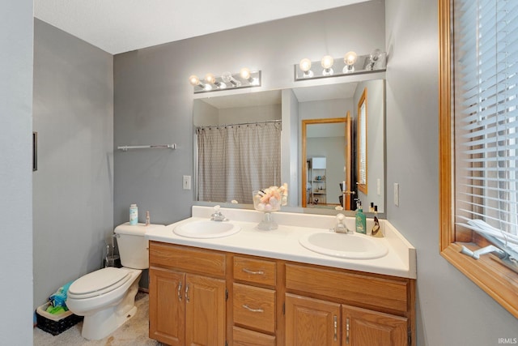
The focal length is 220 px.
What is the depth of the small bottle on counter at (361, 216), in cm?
147.6
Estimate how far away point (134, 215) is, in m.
2.107
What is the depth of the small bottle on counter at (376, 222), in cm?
142.1
